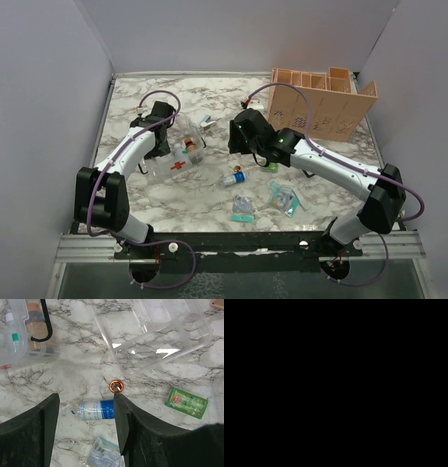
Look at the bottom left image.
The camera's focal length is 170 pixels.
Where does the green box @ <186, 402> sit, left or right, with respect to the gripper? right
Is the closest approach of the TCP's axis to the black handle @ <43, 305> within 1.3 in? no
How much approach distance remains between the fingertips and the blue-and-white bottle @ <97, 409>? around 2.3 in
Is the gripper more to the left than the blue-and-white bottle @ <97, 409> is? yes
